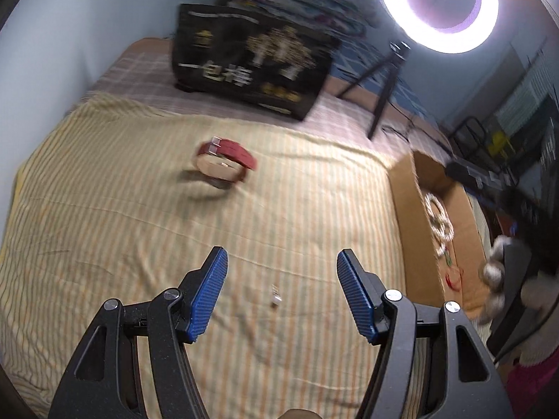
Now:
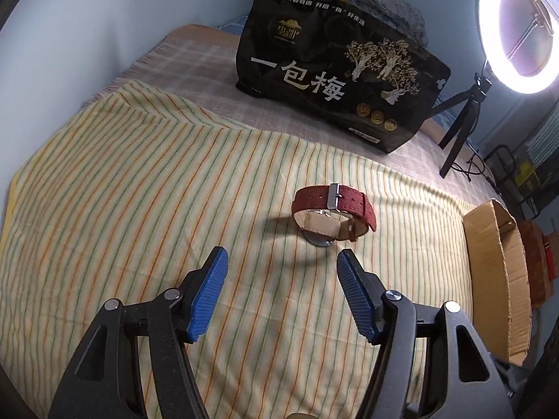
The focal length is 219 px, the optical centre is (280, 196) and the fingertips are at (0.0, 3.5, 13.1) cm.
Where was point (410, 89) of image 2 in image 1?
[307, 64]
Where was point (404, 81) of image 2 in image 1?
[300, 59]
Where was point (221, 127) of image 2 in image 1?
[158, 116]
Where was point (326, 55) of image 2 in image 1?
[232, 51]
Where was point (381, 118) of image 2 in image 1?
[284, 92]
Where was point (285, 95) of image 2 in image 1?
[209, 87]
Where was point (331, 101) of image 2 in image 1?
[243, 85]
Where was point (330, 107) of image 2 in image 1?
[243, 90]
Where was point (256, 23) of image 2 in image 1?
[181, 37]
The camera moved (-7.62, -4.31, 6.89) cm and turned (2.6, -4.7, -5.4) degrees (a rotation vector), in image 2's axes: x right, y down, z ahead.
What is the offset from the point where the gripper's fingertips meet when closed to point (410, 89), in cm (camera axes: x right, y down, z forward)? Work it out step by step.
Match in image 1: (307, 64)
Lens distortion: too large to triangulate
Depth ≈ 19.7 cm
Right of the camera ≈ 14.9 cm
Down from the camera ≈ -12.3 cm
Offset = (right, down, depth) - fingertips = (14.9, -12.3, 19.7) - (0.0, 3.5, 13.1) = (14.9, -15.8, 6.6) cm
Would closing now pinch that exact spot? no
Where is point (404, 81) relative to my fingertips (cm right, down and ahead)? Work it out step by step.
Match in image 1: (300, 59)
Lens distortion: too large to triangulate
Depth ≈ 19.3 cm
Right of the camera ≈ 14.1 cm
Down from the camera ≈ -13.0 cm
Offset = (right, down, depth) - fingertips = (14.1, -13.0, 19.3) - (0.0, 3.5, 13.1) = (14.1, -16.5, 6.2) cm
Would closing now pinch that exact spot? no
